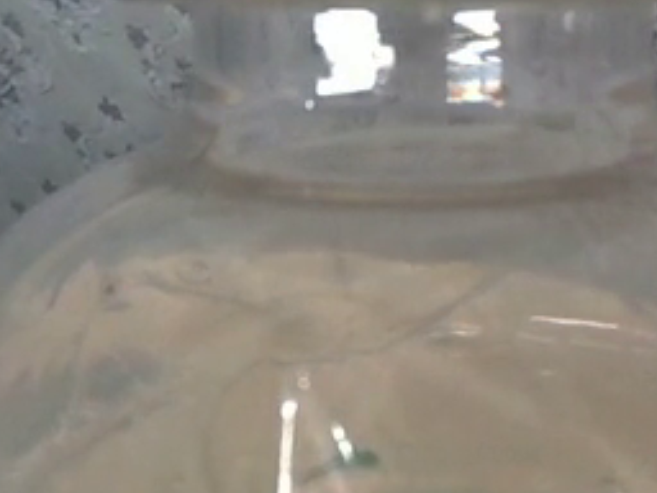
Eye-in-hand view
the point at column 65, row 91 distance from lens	18.7 in
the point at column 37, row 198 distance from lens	21.8 in
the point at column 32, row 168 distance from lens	21.0 in
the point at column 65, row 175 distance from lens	20.8 in
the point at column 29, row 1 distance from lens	17.1 in
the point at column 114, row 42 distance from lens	17.2 in
